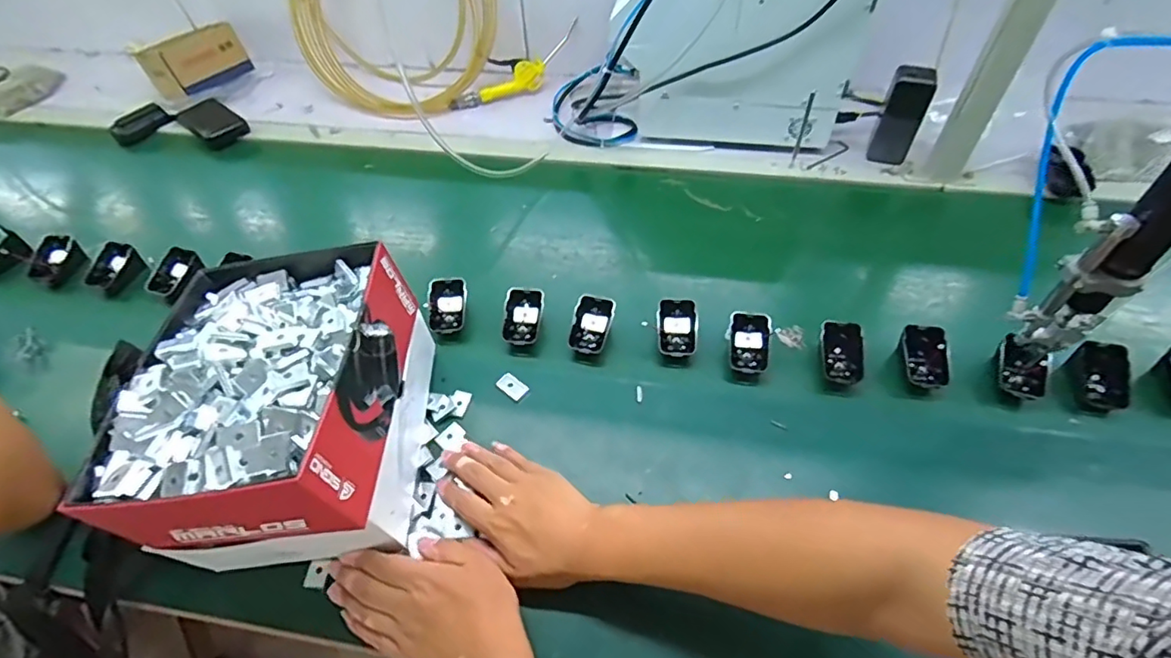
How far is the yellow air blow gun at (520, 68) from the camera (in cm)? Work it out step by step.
Edges: (450, 108), (578, 18)
Real size ≈ 28.6 cm
Size in the image = √((578 - 450)² + (108 - 18)²) = 156 px
Focal length ≈ 550 px
Distance from the camera = focal length · real size / size in the image = 550 · 28.6 / 156 = 100.8 cm
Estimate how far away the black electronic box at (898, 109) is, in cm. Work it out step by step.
Edges: (920, 66), (885, 163)
Real size ≈ 15.5 cm
Size in the image = √((920 - 885)² + (163 - 66)²) = 103 px
Distance from the camera = focal length · real size / size in the image = 550 · 15.5 / 103 = 82.8 cm
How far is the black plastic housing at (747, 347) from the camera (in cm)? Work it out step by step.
Edges: (751, 313), (746, 382)
Real size ≈ 7.9 cm
Size in the image = √((751 - 746)² + (382 - 313)²) = 69 px
Distance from the camera = focal length · real size / size in the image = 550 · 7.9 / 69 = 63.0 cm
